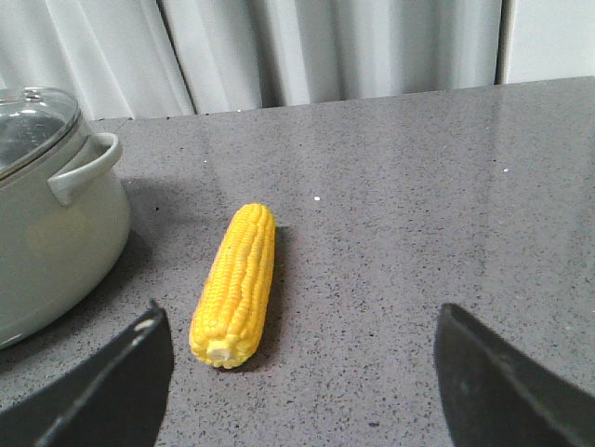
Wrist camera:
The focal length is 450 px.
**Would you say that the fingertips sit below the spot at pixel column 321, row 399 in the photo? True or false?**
False.

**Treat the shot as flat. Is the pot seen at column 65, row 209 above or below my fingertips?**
In the shot, the pot seen at column 65, row 209 is above the fingertips.

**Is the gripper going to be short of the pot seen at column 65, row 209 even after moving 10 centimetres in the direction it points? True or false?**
True.

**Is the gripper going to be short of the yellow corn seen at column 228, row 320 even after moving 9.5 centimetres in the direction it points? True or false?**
True.

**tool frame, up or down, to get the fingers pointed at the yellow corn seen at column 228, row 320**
In the gripper's frame, the vertical direction toward the yellow corn seen at column 228, row 320 is down.

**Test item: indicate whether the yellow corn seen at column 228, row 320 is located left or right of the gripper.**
To reach the yellow corn seen at column 228, row 320, the hand has to go left.

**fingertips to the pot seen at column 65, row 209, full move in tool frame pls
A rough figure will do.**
In the end effector's own frame, reaching the pot seen at column 65, row 209 takes a move of 18 centimetres left, 5 centimetres down and 24 centimetres forward.

